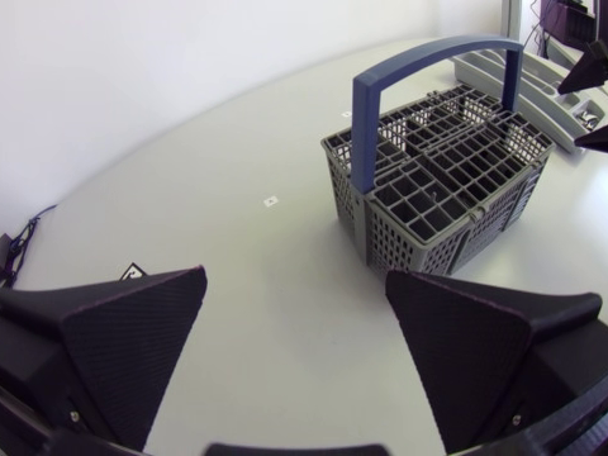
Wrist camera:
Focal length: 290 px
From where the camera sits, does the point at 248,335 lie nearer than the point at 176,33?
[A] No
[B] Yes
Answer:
B
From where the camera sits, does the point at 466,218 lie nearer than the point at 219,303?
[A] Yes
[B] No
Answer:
A
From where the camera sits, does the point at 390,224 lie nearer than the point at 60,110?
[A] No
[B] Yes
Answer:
B
